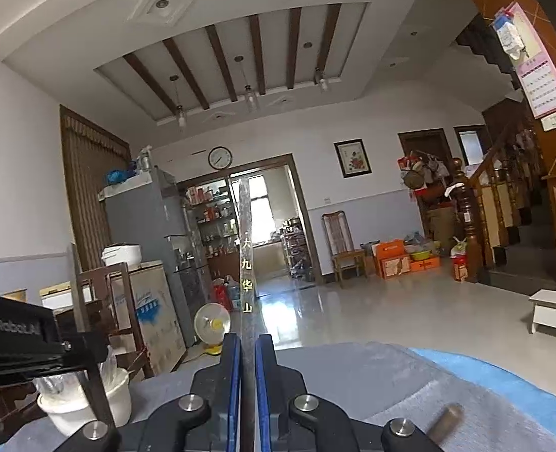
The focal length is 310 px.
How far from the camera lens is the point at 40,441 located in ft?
1.073

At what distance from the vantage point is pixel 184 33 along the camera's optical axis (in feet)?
7.365

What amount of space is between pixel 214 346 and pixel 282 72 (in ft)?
10.582

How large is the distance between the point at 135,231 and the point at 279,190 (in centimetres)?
248.8

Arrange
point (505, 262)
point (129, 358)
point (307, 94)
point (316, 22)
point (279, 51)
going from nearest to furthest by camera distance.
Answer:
point (129, 358) → point (505, 262) → point (316, 22) → point (279, 51) → point (307, 94)

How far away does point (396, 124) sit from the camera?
473.4cm

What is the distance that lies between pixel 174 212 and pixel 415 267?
3065 millimetres

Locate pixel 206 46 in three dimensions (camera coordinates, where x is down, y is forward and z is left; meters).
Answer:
(-1.792, 2.640, 0.643)

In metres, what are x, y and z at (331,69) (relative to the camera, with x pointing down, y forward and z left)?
(-2.071, 3.706, -0.739)

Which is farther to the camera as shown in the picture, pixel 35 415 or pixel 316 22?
pixel 316 22

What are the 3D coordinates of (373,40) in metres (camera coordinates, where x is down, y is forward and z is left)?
(-2.151, 3.017, -1.152)

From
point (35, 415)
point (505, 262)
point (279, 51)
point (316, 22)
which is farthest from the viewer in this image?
point (279, 51)

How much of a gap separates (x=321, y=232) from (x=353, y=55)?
2539 millimetres

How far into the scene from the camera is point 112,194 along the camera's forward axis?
2.789 meters

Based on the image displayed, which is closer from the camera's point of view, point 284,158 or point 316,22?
point 316,22

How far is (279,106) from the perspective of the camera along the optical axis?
14.454 feet

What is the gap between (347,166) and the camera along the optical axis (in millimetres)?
4681

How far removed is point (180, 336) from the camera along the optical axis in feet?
7.985

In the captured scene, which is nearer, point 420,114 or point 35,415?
point 35,415

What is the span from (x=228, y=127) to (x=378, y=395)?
4.683m

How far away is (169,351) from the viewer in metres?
2.094

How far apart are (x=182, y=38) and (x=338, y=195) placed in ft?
10.233

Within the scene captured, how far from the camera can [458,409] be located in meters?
0.289
